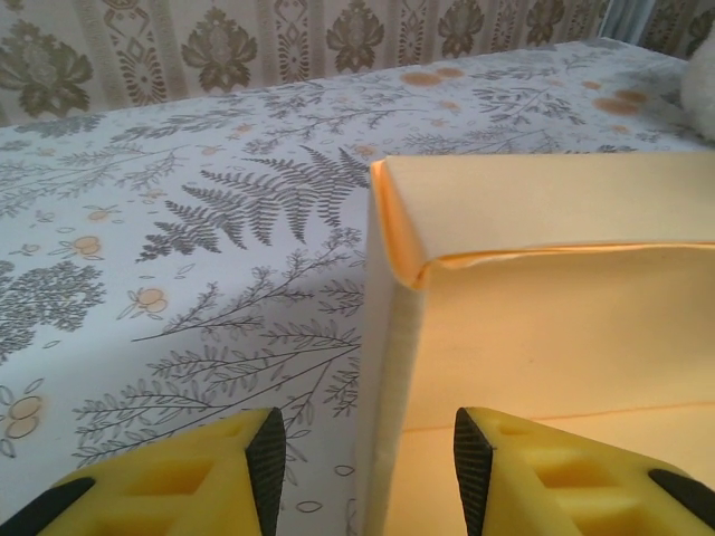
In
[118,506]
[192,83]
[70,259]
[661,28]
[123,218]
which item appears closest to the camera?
[118,506]

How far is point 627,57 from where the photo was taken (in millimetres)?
516

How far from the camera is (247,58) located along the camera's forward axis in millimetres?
410

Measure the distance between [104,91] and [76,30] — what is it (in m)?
0.047

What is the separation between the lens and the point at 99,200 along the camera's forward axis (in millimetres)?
252

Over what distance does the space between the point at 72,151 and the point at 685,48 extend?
28.40 inches

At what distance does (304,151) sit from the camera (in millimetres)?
308

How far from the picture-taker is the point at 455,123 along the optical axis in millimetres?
353

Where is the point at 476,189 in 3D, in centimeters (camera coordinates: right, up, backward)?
(2.1, 1.5, -8.1)

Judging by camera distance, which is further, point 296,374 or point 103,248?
point 103,248

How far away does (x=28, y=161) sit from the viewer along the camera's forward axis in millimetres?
283

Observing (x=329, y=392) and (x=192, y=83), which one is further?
(x=192, y=83)

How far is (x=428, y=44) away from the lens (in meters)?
0.499

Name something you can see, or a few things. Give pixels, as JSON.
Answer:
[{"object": "box", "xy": [536, 336]}]

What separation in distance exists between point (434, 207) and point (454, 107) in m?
0.335

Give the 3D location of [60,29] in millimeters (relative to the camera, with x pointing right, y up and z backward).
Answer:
(-231, 184, -331)

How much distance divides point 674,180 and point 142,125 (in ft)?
1.129

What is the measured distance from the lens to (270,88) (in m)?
0.394
